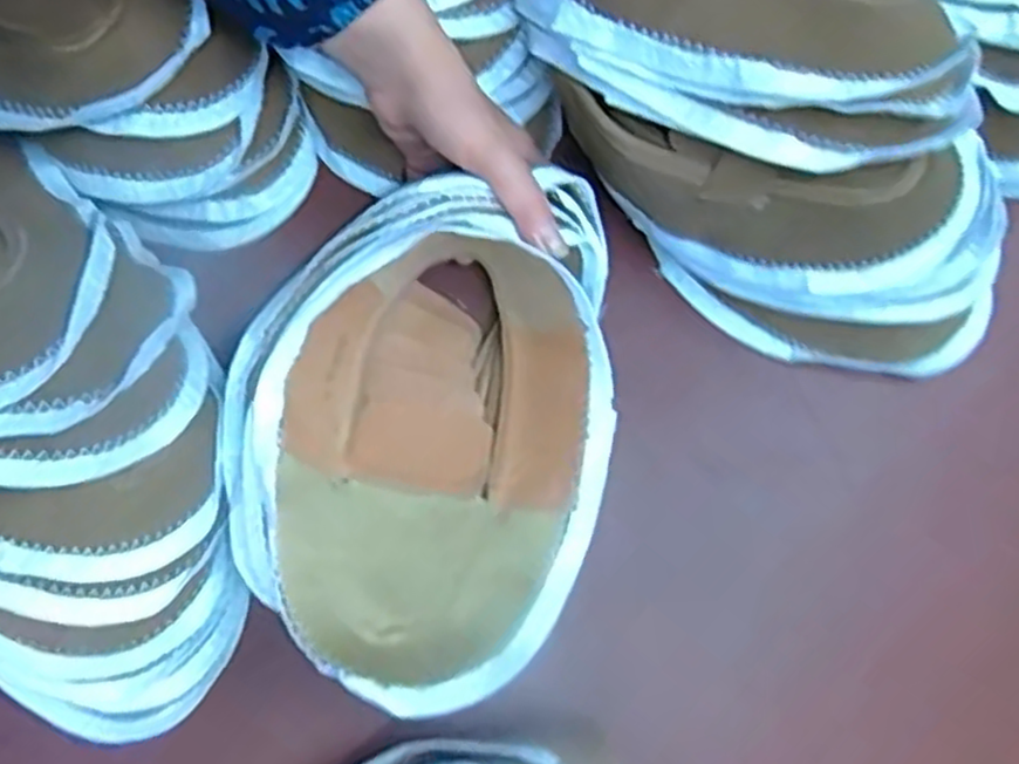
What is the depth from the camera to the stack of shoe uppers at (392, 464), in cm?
46.8
